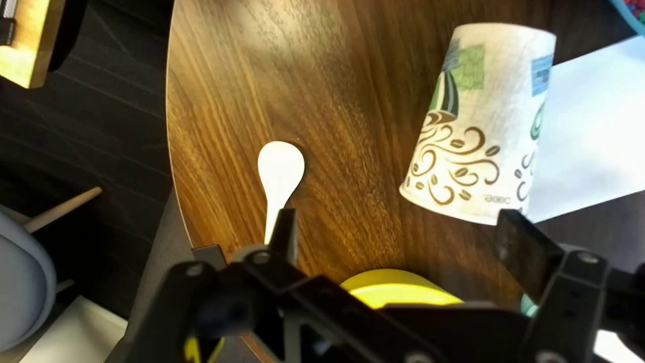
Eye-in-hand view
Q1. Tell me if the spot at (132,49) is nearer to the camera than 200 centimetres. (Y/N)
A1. Y

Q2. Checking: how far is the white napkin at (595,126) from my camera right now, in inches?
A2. 11.1

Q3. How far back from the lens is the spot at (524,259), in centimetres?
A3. 13.5

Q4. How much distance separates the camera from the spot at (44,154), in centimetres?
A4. 148.9

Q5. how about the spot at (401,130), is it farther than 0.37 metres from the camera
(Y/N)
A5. N

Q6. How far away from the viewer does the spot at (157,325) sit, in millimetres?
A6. 86

